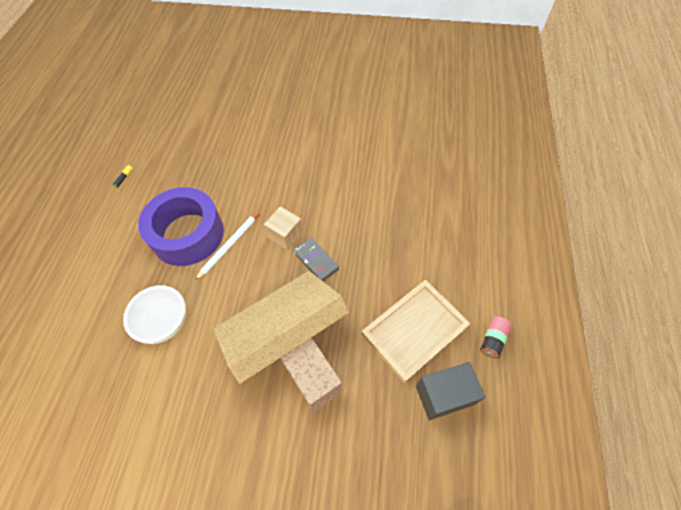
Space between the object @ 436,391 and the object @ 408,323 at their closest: 12 mm
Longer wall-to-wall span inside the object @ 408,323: 107 mm
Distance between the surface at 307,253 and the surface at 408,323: 181 mm
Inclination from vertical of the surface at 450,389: 90°
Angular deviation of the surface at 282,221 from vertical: 90°
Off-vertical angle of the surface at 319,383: 90°
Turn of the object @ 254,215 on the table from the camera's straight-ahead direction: 36°
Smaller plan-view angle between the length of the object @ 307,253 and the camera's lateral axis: 50°
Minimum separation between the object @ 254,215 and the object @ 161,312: 34 mm
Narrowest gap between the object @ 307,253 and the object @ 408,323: 97 mm
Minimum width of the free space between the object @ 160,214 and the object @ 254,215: 7 mm
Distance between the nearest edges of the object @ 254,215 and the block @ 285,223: 37 mm
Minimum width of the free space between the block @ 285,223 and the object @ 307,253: 12 mm
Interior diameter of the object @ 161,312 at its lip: 74 mm
